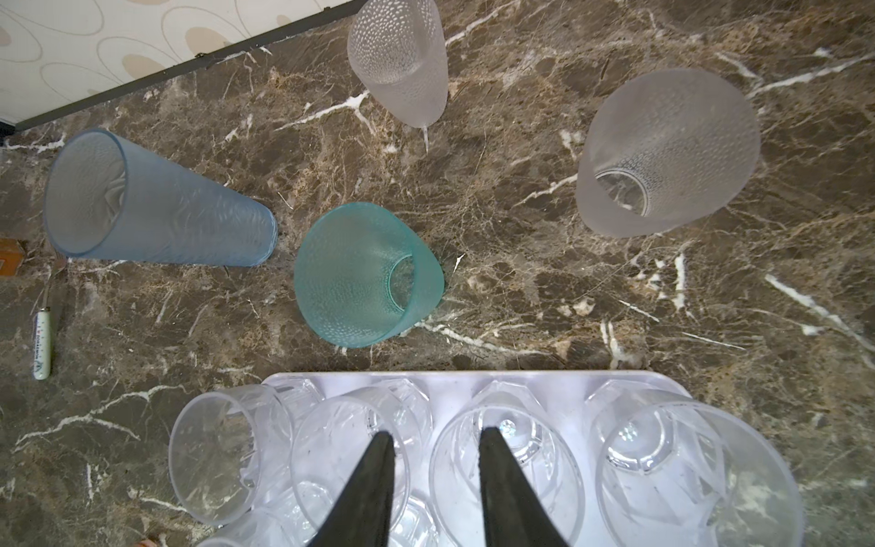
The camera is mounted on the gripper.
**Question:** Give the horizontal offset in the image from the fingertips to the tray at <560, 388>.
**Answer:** Right 0.101m.

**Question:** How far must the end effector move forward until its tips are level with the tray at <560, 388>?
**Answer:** 0.117m.

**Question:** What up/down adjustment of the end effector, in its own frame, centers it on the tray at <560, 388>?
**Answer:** Down 0.101m.

